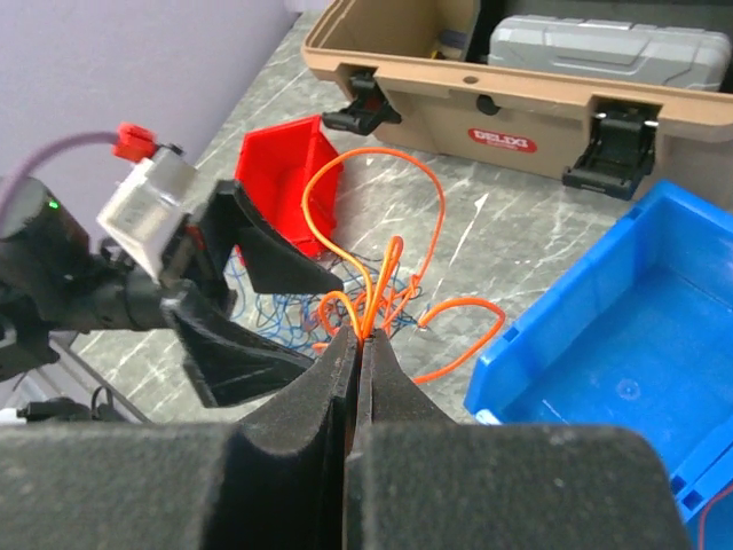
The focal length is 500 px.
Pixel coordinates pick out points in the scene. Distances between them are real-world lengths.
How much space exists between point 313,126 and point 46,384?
55.3 cm

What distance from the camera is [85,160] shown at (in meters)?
0.74

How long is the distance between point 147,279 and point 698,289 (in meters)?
0.45

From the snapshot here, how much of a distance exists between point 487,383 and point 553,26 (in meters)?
0.32

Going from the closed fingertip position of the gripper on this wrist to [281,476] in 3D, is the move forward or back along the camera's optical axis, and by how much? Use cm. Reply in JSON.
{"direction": "back", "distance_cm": 10.4}

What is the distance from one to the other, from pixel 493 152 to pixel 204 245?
1.130 feet

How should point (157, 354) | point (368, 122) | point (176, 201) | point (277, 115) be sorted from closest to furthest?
point (176, 201) < point (368, 122) < point (157, 354) < point (277, 115)

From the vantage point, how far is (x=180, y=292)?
11.29 inches

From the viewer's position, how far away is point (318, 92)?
0.78 meters

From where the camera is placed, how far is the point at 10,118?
25.92 inches

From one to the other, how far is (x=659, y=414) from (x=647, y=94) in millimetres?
257

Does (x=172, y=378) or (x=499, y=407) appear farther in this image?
(x=172, y=378)

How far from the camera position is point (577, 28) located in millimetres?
430

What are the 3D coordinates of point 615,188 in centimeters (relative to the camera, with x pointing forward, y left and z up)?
(35.2, -18.0, 6.3)

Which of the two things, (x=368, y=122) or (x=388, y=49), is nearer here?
(x=368, y=122)

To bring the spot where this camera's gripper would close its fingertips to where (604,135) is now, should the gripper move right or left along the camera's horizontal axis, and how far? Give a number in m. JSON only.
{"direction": "right", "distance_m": 0.190}

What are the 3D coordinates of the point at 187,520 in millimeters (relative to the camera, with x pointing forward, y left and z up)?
(30, 11, -15)

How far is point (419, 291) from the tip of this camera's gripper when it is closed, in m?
0.41

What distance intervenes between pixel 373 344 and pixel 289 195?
610 mm

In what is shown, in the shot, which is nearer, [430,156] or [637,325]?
[637,325]

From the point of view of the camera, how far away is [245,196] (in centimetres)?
37.5

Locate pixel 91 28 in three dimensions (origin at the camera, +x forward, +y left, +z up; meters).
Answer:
(0.697, 0.384, 0.345)

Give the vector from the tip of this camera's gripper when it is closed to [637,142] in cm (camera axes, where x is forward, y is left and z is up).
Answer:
(21.8, -20.6, 11.8)

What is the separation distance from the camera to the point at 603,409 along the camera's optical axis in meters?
0.43

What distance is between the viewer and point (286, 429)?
0.244 feet

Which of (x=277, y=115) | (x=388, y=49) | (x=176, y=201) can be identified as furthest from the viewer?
(x=277, y=115)

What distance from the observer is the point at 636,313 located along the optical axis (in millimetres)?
449
